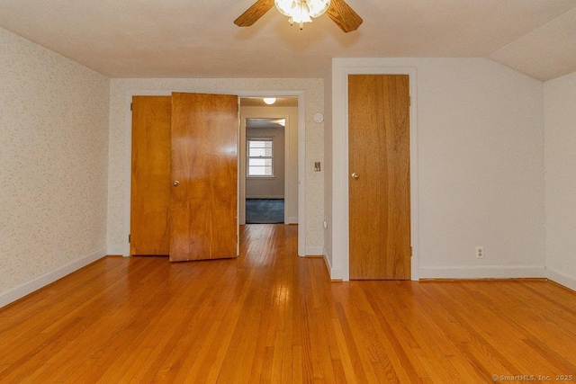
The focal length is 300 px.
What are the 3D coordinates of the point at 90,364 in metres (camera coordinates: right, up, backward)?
(-1.05, -0.92, -1.62)

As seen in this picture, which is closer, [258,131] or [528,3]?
[528,3]

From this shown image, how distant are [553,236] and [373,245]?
1679 mm

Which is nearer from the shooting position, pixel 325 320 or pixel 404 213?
pixel 325 320

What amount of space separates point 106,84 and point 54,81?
816mm

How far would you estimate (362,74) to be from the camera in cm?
295

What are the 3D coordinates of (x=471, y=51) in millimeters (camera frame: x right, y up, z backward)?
(1672, 1281, -2775)

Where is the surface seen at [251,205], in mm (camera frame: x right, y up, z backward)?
(-1084, -402, -9047)

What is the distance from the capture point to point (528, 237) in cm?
293

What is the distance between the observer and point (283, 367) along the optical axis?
1.60 m

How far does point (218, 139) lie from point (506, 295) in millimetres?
3232

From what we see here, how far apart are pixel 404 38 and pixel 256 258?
2743mm

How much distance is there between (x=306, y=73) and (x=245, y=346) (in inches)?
113

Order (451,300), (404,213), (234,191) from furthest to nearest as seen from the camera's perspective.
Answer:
(234,191) → (404,213) → (451,300)

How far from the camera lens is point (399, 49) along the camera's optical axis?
108 inches

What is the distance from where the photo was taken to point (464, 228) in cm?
295

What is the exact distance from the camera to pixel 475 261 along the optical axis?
2949 mm

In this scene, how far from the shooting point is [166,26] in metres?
2.33

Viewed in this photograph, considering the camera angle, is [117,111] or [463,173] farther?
[117,111]

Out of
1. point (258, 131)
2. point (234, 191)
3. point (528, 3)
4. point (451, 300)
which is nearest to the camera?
point (528, 3)

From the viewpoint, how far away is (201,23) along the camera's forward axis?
89.9 inches

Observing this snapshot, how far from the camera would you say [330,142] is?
3.10 meters

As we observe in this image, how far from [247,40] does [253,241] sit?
2.87 metres
